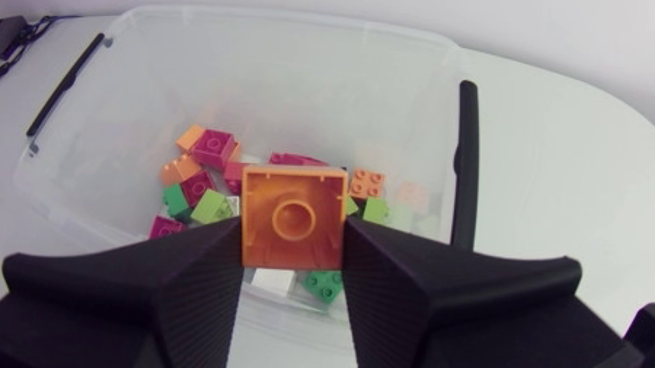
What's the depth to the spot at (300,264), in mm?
approx. 106 millimeters

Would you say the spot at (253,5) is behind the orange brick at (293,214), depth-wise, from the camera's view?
yes

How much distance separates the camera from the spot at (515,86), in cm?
approx. 40.1 centimeters

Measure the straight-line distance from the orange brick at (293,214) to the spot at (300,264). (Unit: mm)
approx. 17 millimeters

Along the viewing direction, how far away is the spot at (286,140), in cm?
approx. 31.9 centimeters

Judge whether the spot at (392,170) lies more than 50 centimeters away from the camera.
no

